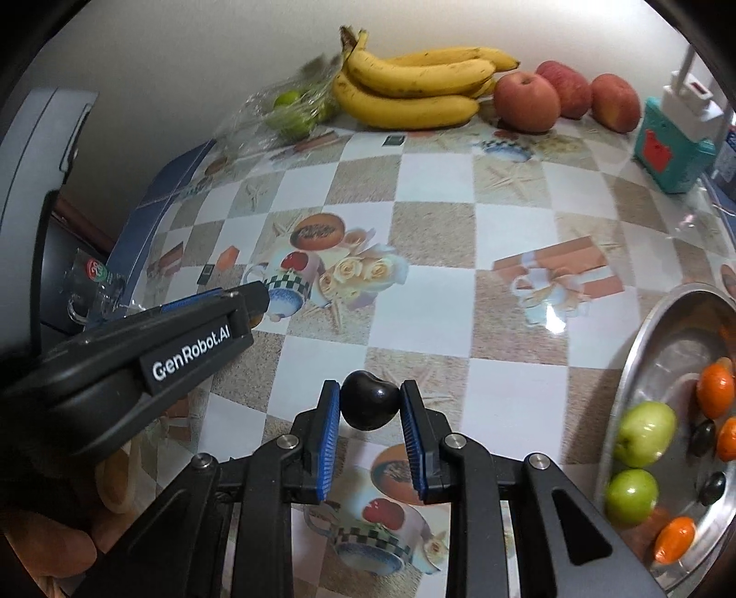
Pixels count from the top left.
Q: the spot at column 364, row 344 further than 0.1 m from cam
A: Yes
